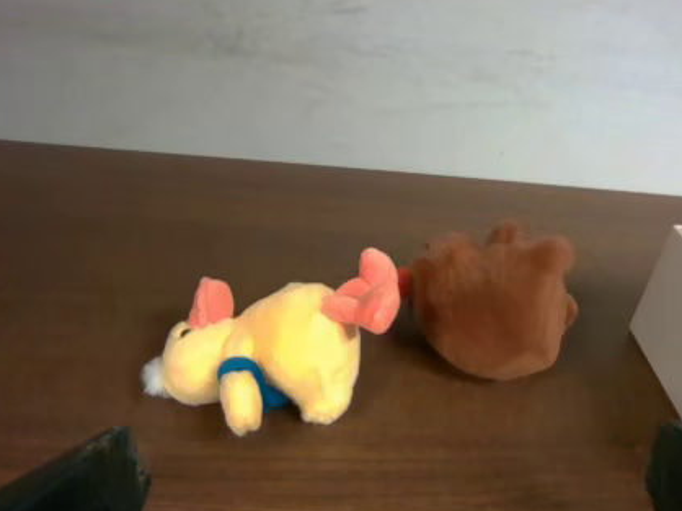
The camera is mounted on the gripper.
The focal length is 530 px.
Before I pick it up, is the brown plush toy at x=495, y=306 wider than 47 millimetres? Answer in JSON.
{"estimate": true}

